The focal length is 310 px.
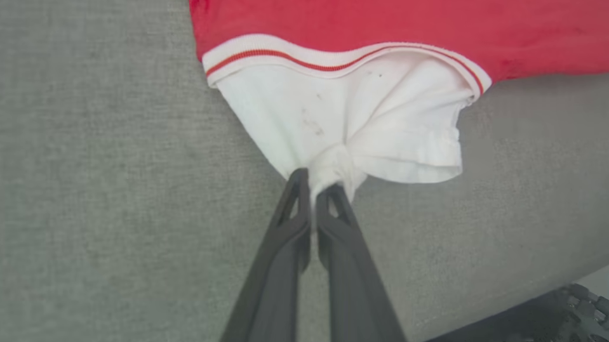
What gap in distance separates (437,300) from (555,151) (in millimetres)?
150

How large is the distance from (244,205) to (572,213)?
248mm

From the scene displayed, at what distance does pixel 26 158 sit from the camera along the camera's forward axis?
14.8 cm

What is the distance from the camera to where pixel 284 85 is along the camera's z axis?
16.1 centimetres

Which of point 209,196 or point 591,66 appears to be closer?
point 209,196

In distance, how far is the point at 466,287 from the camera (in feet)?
0.64

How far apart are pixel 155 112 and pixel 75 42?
0.06 metres

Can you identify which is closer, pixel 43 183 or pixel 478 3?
pixel 43 183

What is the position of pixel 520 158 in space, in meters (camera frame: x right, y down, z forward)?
(0.156, -0.009, 0.213)

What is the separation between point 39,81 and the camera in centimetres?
15.5

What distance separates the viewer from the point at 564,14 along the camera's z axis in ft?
0.76

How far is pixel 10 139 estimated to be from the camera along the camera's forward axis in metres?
0.15

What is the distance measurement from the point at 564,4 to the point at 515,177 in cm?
16.5

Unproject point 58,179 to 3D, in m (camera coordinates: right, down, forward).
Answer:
(-0.112, 0.004, 0.149)

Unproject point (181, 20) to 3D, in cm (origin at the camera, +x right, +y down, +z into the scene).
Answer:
(-6.9, -8.4, 17.5)

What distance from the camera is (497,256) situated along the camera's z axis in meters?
0.20

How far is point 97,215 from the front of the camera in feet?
0.49

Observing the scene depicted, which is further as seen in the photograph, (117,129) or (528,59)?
(528,59)

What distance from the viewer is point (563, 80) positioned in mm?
231

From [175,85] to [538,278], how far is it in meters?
0.27

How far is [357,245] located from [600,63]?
0.29m
